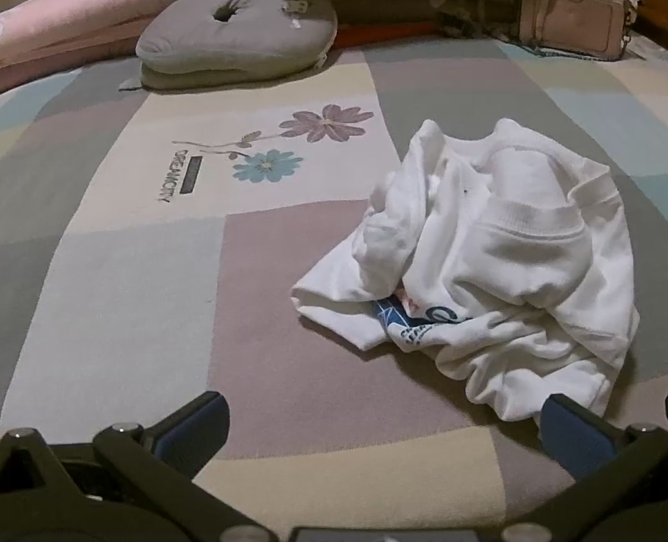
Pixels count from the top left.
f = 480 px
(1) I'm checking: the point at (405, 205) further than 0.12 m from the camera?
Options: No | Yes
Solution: Yes
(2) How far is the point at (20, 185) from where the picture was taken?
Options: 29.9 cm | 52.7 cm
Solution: 52.7 cm
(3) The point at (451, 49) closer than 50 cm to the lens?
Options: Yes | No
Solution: No
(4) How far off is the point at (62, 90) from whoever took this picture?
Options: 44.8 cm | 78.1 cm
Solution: 78.1 cm
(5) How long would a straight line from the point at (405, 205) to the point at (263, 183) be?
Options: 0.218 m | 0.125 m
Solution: 0.218 m
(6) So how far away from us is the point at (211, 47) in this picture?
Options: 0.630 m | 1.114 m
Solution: 0.630 m
